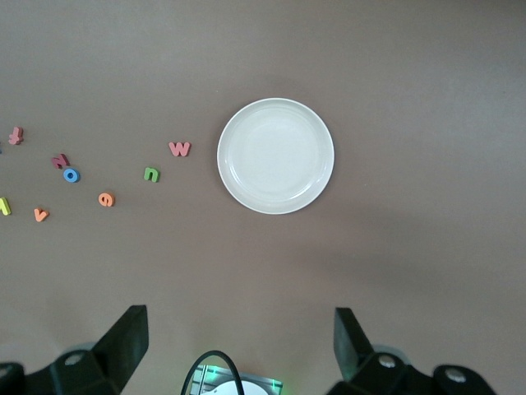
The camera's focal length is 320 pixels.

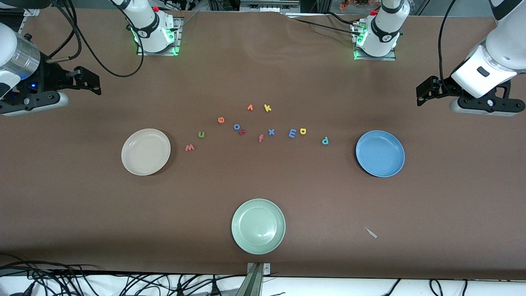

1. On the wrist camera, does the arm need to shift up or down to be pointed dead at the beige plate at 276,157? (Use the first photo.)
up
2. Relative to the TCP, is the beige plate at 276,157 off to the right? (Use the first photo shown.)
Yes.
